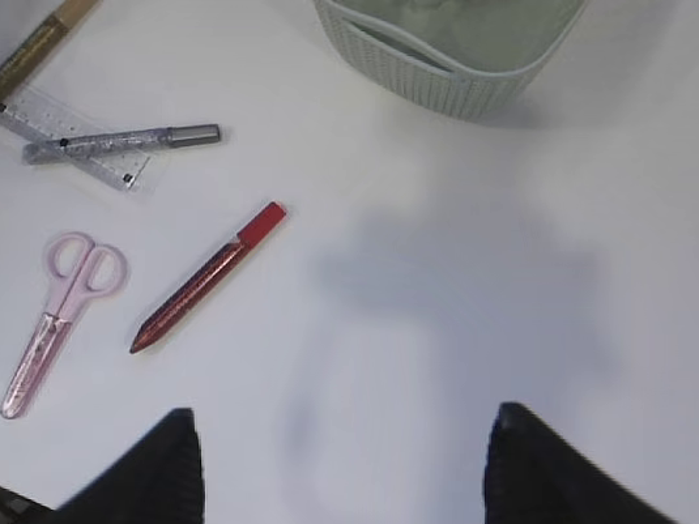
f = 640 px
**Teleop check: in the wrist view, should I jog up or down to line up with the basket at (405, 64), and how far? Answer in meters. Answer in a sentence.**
Looking through the wrist camera, the vertical separation between the gripper's forward line and the basket at (405, 64) is 0.038m up.

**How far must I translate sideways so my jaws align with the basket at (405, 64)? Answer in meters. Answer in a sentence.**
The horizontal offset in the image from the tool tip to the basket at (405, 64) is 0.042m to the right.

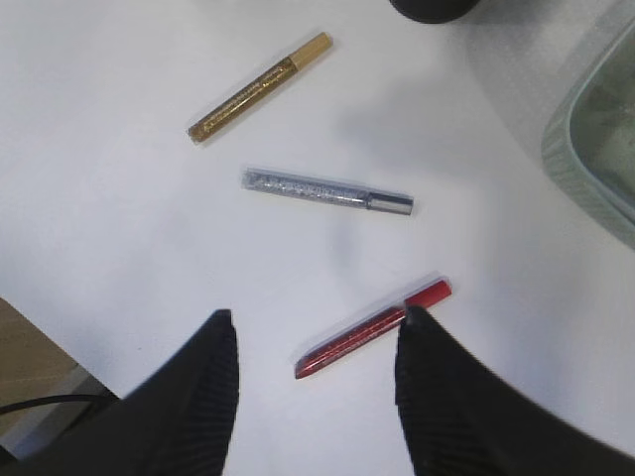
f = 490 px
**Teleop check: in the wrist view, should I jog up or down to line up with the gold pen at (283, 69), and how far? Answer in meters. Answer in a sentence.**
Looking through the wrist camera, the vertical separation between the gripper's forward line and the gold pen at (283, 69) is 0.023m up.

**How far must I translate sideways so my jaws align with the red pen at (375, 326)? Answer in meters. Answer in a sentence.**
The horizontal offset in the image from the tool tip to the red pen at (375, 326) is 0.047m to the right.

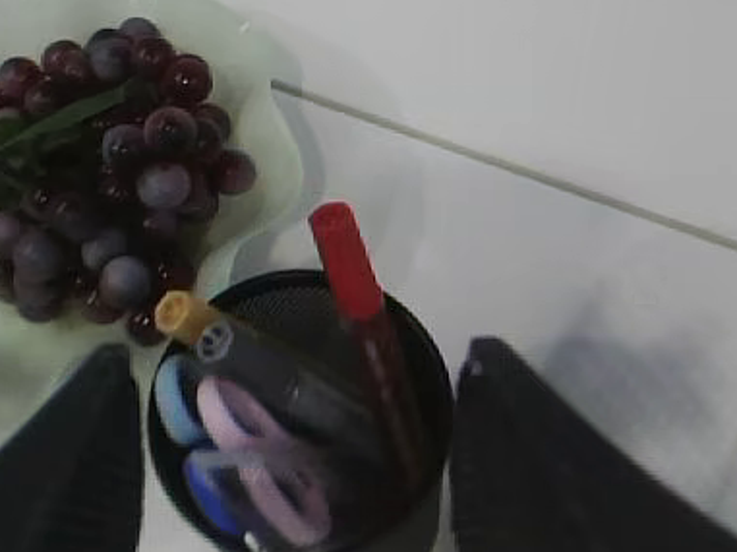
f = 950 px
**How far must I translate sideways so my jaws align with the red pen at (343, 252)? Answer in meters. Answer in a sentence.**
The horizontal offset in the image from the tool tip to the red pen at (343, 252) is 0.015m to the right.

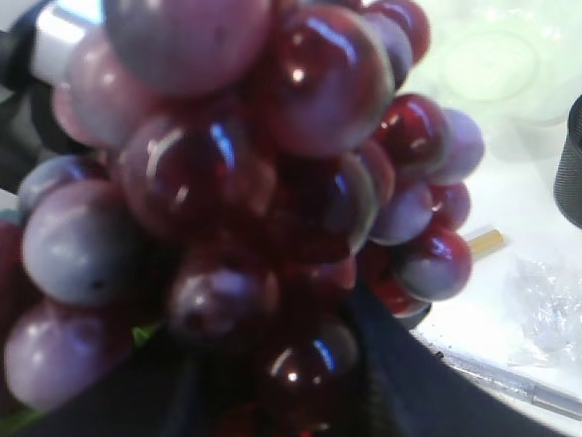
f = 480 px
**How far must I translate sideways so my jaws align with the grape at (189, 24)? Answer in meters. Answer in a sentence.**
The horizontal offset in the image from the tool tip to the grape at (189, 24) is 0.011m to the left.

